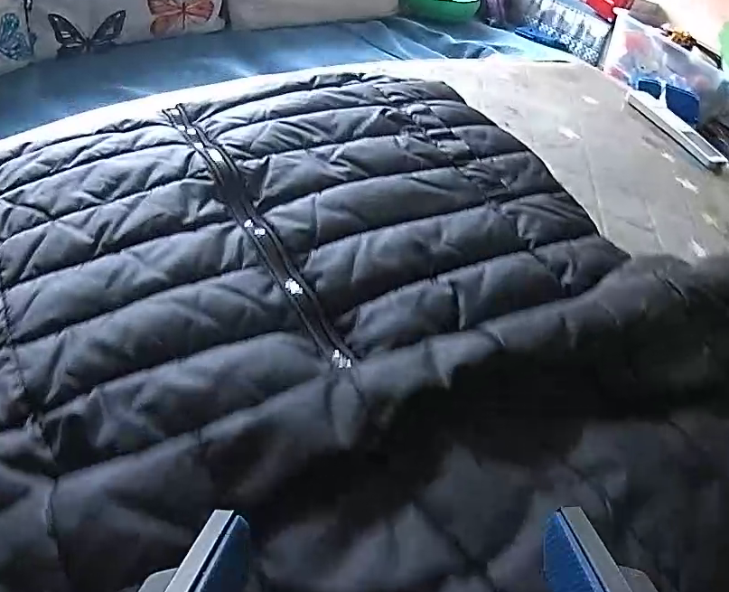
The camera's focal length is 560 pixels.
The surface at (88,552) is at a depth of 16.6cm.
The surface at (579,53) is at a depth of 174.9cm.
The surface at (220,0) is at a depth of 139.3cm.
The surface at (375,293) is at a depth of 28.6cm.
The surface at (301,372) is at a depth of 24.1cm.
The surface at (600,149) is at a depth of 49.7cm.
